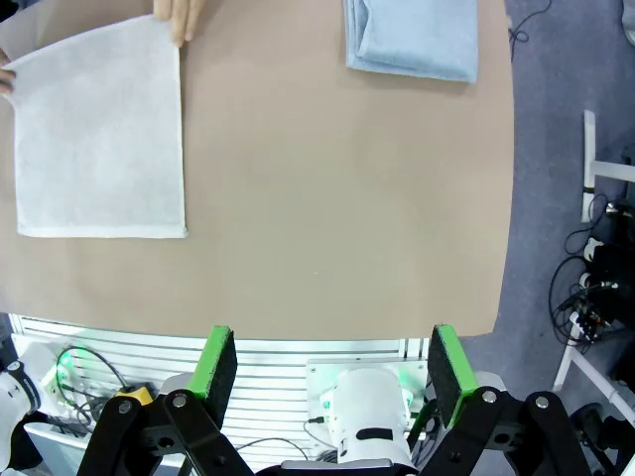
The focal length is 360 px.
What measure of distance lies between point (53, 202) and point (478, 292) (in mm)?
687

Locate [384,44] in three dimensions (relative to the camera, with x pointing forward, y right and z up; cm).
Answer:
(37.7, 7.8, 23.8)

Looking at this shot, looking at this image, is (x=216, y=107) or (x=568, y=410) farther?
(x=568, y=410)

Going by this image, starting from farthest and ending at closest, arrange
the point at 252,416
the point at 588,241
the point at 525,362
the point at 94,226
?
the point at 525,362 → the point at 588,241 → the point at 252,416 → the point at 94,226

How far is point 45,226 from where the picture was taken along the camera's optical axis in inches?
19.27

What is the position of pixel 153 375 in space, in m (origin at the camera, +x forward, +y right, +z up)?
(0.713, -0.370, -0.292)

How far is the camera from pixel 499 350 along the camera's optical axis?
1498 mm

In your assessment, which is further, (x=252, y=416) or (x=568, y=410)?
(x=568, y=410)

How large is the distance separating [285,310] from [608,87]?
5.753 ft

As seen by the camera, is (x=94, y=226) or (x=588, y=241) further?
(x=588, y=241)

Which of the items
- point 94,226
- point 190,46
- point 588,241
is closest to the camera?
point 190,46

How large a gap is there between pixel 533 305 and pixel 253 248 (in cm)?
146.1

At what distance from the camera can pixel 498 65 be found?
40.9 cm

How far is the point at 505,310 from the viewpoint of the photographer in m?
1.446

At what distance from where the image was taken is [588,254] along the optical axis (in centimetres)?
130.9

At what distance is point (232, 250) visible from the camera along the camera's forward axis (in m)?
0.486

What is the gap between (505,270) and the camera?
1401 mm

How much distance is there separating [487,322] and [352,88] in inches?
15.34

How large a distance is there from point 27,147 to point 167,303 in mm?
377

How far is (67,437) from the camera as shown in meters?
0.732

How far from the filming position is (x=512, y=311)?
4.745 feet

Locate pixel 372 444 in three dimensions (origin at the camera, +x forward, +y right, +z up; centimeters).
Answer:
(48.6, 8.2, -30.4)

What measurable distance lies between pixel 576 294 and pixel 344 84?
1.529 m
